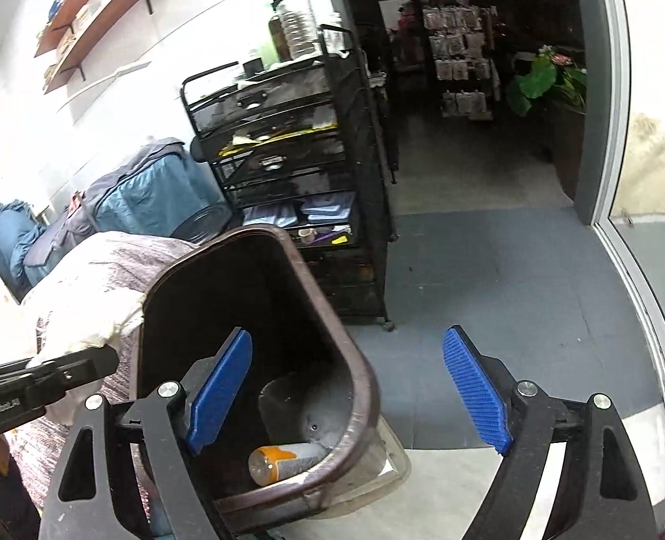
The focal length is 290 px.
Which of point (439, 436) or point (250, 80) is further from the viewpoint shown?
point (439, 436)

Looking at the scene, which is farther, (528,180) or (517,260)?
(528,180)

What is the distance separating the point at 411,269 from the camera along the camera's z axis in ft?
3.642

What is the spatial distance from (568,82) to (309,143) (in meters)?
1.753

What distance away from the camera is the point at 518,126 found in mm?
1939

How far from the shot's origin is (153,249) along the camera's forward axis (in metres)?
0.391

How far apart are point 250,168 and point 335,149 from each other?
206 millimetres

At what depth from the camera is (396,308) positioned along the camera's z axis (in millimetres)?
993

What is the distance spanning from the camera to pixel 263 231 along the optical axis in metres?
0.336

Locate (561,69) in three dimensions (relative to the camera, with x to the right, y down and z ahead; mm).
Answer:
(1356, -1193, 998)

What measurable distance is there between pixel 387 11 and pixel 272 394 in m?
3.258

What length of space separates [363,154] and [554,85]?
1368 mm

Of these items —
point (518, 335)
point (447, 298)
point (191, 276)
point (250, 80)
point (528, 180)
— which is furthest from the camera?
point (528, 180)

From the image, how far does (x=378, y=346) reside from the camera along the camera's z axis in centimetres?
90.7

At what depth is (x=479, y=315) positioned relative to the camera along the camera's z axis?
2.869ft

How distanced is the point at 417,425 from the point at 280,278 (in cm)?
59.4

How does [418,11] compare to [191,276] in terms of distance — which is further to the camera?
[418,11]

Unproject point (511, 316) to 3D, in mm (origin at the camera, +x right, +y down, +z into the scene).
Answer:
(591, 162, 825)

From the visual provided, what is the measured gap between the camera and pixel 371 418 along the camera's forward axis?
0.523 feet

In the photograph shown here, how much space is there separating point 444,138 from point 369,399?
7.668ft

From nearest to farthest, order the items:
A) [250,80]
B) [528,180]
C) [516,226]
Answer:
[250,80] < [516,226] < [528,180]

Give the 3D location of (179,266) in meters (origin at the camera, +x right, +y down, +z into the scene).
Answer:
(-0.197, -0.003, 0.337)

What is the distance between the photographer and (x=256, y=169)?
62.4 cm
